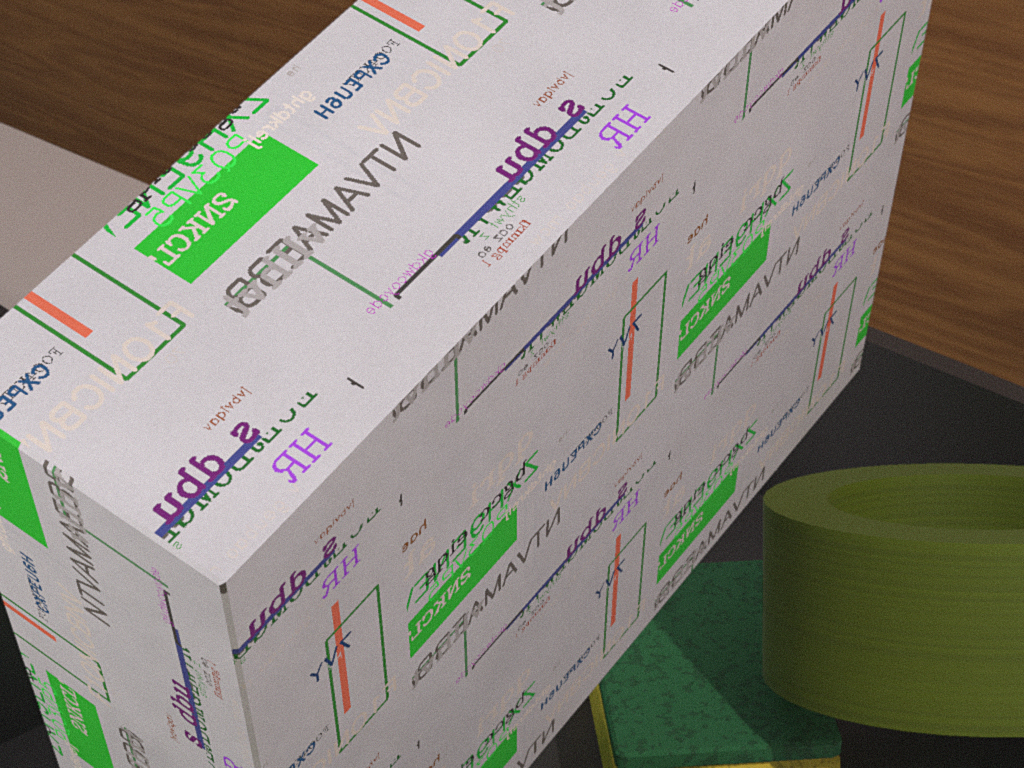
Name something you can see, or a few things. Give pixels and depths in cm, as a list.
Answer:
- sponge (706, 687): 63.8 cm

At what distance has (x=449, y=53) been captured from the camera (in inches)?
16.24

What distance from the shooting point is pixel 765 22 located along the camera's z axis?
0.417m

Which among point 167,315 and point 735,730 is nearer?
point 167,315

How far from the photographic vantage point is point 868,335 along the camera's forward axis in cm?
72.8

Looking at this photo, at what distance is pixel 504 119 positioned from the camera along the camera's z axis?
1.322 ft

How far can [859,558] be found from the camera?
22.66 inches

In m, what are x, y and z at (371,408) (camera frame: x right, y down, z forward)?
(-0.022, 0.004, 0.366)

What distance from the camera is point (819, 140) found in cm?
47.5

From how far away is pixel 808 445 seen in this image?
0.760 metres

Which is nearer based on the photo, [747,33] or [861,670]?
[747,33]

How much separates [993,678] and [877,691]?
0.029 metres

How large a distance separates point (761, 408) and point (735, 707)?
0.123m

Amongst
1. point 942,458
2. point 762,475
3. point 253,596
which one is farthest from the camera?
point 942,458

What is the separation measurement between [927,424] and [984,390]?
0.027 m

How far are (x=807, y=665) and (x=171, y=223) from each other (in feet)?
0.859

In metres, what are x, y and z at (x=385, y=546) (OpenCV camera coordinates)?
(-0.021, 0.027, 0.392)

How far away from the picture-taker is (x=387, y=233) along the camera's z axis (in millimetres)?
388
